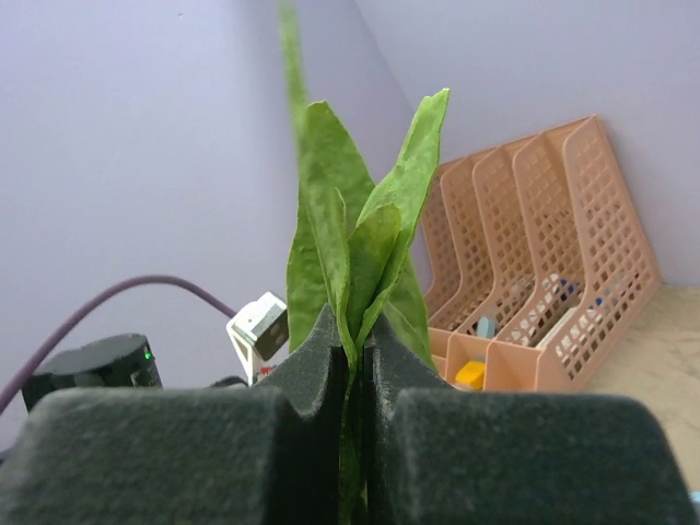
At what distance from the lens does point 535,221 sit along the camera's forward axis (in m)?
0.631

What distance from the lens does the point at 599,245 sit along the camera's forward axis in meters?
0.563

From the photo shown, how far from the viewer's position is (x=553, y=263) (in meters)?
0.642

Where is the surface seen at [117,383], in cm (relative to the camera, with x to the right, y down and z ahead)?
(-14.1, 6.8, 25.0)

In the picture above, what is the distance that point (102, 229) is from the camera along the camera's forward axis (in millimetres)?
585

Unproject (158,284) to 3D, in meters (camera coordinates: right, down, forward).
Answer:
(-0.288, 0.024, 0.619)

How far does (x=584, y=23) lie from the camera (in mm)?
511

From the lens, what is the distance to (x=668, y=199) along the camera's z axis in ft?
1.826

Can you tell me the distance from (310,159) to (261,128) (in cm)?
62.3

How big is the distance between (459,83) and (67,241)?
2.081 feet

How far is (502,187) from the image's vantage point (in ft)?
2.334

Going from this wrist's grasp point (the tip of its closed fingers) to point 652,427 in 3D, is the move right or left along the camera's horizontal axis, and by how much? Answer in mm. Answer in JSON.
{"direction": "right", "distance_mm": 24}

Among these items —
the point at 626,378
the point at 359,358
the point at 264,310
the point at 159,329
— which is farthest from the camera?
the point at 159,329

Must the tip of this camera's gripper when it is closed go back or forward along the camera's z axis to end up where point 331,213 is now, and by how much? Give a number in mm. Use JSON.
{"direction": "back", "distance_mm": 39}

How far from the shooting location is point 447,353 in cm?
64.5

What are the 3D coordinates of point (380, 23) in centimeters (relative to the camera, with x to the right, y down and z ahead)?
(4.1, -43.6, 76.0)

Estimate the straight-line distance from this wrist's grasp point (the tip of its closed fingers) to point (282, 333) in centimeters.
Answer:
19.0

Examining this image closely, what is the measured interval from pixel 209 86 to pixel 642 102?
591 mm

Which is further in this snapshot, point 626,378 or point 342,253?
point 626,378

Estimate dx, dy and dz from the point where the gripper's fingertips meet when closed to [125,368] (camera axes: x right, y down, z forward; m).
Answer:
(-0.136, 0.043, 0.102)

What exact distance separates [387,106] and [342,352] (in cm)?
77.1

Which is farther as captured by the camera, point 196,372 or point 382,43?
point 382,43

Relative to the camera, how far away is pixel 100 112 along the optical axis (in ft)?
1.909

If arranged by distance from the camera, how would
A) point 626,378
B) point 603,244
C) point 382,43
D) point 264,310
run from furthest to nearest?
point 382,43, point 603,244, point 626,378, point 264,310

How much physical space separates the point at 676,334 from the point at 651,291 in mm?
97

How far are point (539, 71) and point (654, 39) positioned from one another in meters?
0.145

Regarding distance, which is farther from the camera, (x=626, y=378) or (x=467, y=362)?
(x=467, y=362)
